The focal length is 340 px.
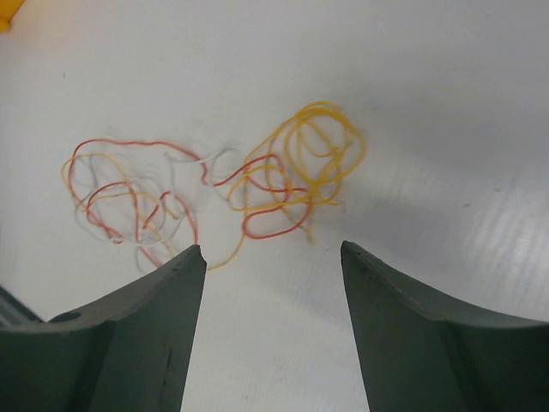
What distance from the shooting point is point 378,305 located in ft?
0.321

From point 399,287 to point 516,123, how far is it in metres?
0.138

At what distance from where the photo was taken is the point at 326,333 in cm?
22.5

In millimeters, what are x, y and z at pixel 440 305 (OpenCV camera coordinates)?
(39, 23, 79)

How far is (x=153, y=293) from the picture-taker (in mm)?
90

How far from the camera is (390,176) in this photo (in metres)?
0.201

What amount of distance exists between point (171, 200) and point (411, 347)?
242mm

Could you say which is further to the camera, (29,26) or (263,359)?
(29,26)

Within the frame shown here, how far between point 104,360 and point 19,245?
432 mm

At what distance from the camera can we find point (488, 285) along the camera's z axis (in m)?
0.180

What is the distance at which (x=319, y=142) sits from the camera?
8.68 inches

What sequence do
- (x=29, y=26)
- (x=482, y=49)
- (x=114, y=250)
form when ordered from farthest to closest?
(x=29, y=26)
(x=114, y=250)
(x=482, y=49)

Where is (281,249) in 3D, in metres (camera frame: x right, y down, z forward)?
(0.004, 0.027, 0.237)

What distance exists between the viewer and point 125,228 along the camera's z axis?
30.9 cm

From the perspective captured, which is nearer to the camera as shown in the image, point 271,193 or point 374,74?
point 374,74

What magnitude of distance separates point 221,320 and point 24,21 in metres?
0.391

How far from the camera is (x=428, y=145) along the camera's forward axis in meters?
0.191

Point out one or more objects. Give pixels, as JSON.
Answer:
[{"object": "cables", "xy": [222, 182]}]
